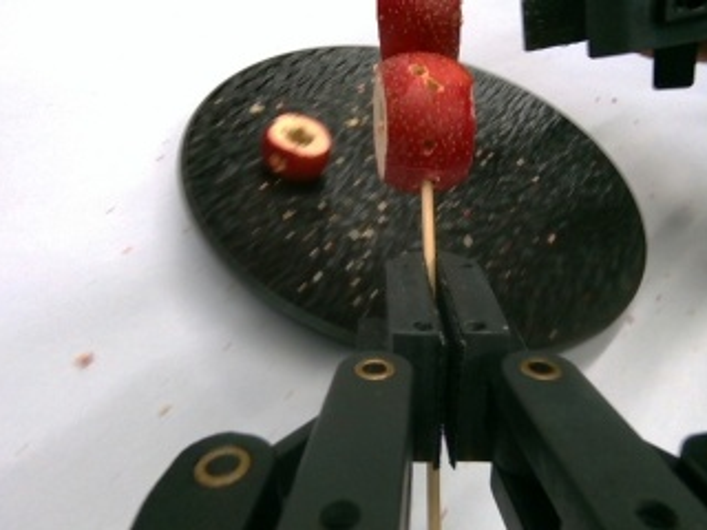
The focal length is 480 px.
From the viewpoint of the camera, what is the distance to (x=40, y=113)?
0.236 m

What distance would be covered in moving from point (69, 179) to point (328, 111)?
0.403 feet

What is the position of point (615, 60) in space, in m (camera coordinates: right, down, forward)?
(0.217, -0.169, 0.383)

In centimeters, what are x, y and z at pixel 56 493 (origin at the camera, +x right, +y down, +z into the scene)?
(-8.1, 6.2, 13.4)

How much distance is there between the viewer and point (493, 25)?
39.1 centimetres

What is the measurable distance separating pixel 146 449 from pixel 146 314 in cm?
4.8

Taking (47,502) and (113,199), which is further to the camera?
(113,199)

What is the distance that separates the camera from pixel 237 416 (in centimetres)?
15.4

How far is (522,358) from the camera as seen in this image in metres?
0.070

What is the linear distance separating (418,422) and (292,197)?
0.472 ft

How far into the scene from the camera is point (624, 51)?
0.146m

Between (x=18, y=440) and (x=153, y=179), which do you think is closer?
(x=18, y=440)

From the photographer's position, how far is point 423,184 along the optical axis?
9.9 centimetres

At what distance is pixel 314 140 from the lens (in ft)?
0.685

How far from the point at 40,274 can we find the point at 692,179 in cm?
34.6

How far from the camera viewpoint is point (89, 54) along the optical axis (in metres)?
0.273

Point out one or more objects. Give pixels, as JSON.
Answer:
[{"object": "thin wooden skewer", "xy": [425, 226]}]

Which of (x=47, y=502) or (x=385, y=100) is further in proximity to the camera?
(x=47, y=502)
